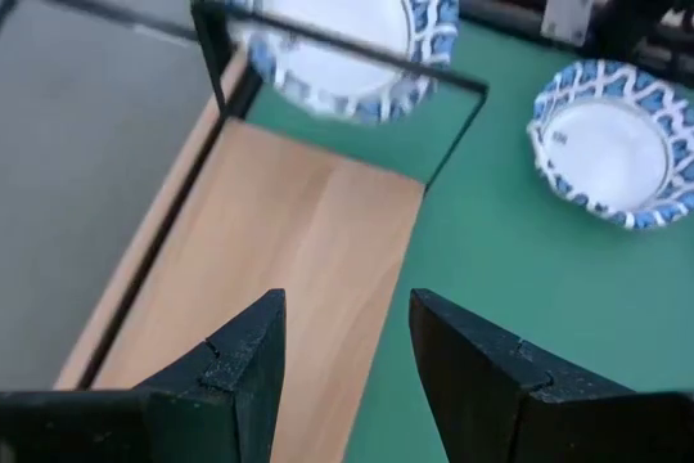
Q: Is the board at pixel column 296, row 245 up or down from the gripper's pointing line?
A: Down.
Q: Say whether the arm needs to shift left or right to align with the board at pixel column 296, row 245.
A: Left.
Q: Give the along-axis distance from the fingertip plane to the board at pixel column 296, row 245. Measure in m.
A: 0.247 metres.
